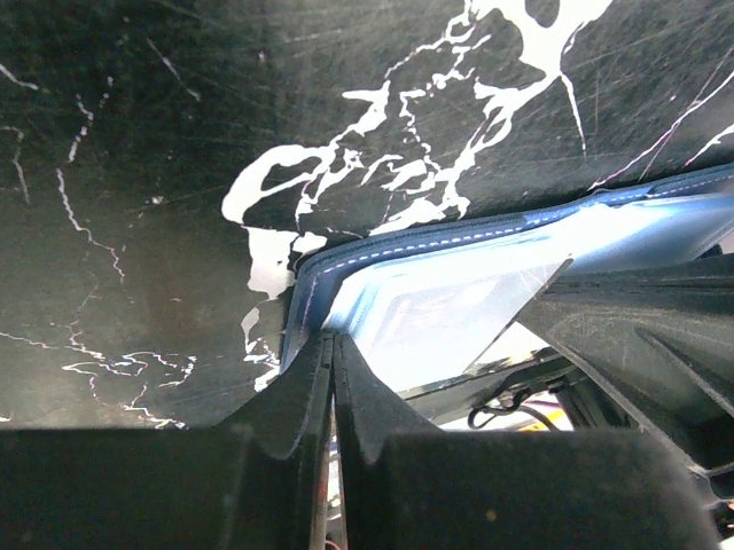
From where the camera stands, is the spot at pixel (389, 160) or the spot at pixel (177, 421) closer? Tell me briefly.
The spot at pixel (389, 160) is nearer the lens.
From where the camera stands, is the spot at pixel (380, 94) or the spot at pixel (504, 317) closer? Tell me briefly.
The spot at pixel (380, 94) is nearer the lens.
From where the camera stands, is the spot at pixel (30, 251) or the spot at pixel (641, 304) closer? Tell me briefly.
The spot at pixel (30, 251) is nearer the lens.
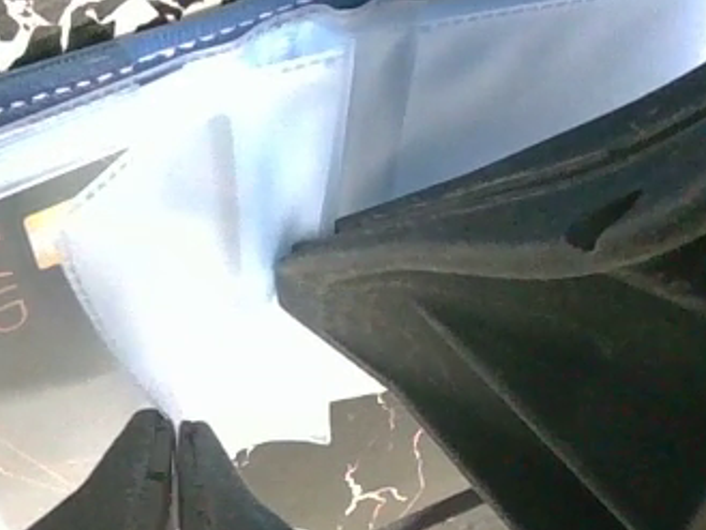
From where the camera stands, is the spot at pixel (378, 3) or the spot at pixel (681, 486) closer? Tell me briefly.
The spot at pixel (681, 486) is nearer the lens.
From where the camera stands, is the spot at pixel (404, 198) or the spot at pixel (501, 181) closer? Tell me briefly.
The spot at pixel (501, 181) is nearer the lens.
From where the camera stands, is the spot at pixel (582, 237) or the spot at pixel (413, 359) closer? Tell me briefly.
The spot at pixel (582, 237) is nearer the lens.
